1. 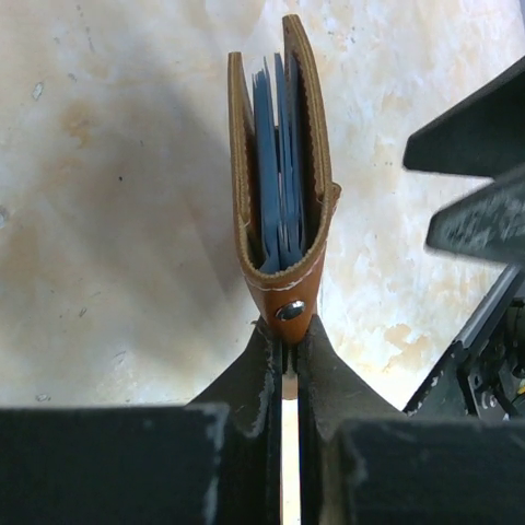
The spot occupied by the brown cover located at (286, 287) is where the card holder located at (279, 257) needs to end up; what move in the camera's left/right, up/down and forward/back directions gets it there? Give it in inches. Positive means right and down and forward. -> 0.1, 0.2, -0.3
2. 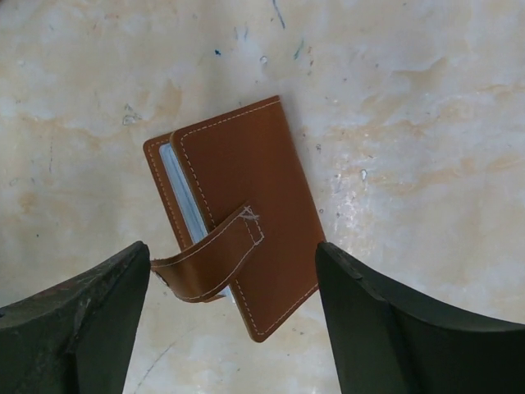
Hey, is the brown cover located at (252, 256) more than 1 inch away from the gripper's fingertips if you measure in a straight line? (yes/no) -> No
